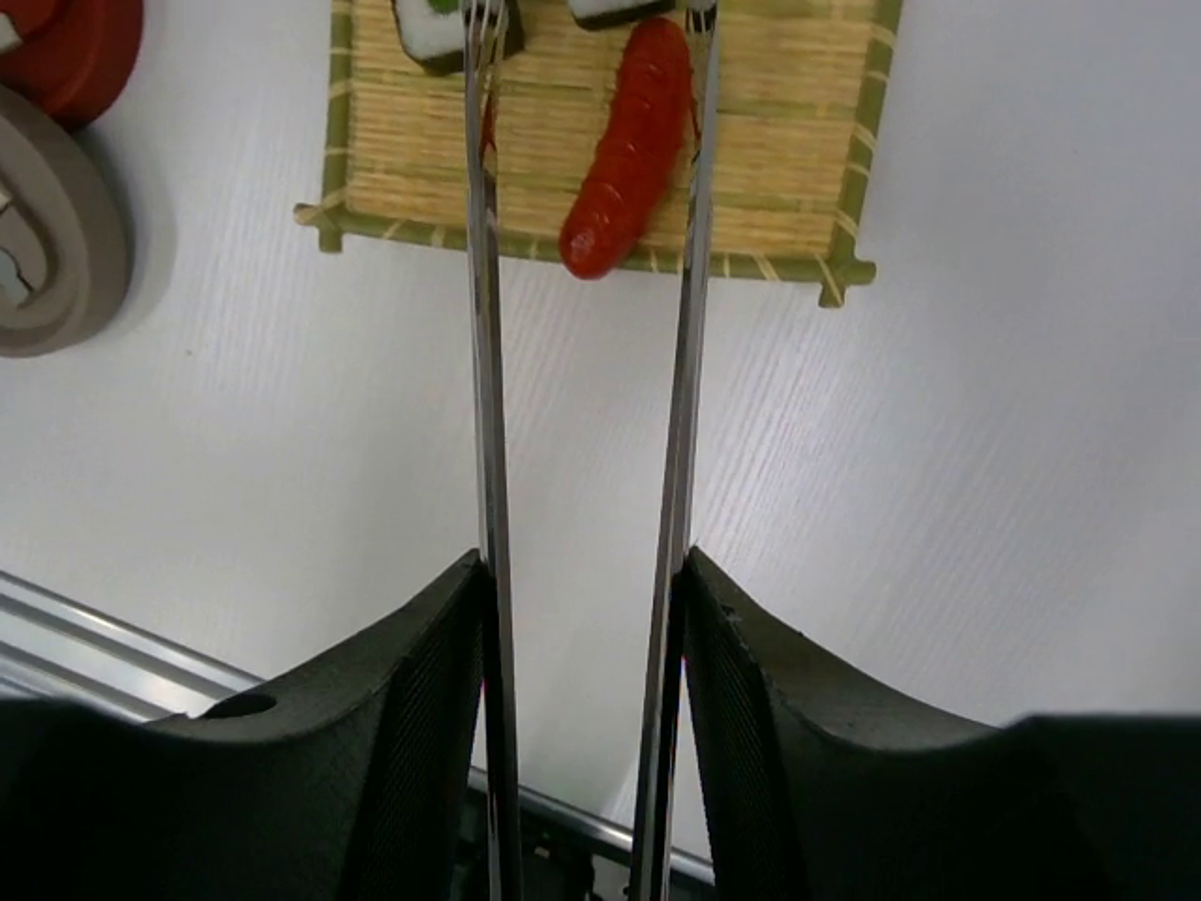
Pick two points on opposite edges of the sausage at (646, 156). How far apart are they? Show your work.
True size ≈ 2.7 cm
Opposite edges: (601, 140), (671, 165)
Size in the image = √((671 − 601)² + (165 − 140)²) = 74 px
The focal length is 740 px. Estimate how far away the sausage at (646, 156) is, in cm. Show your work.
Depth = focal length × true size / size in the image = 740 × 2.7 / 74 = 27.0 cm
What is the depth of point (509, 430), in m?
0.33
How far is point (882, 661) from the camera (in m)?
0.34
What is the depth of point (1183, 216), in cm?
27.1
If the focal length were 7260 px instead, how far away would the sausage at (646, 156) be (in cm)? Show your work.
Depth = focal length × true size / size in the image = 7260 × 2.7 / 74 = 264.9 cm
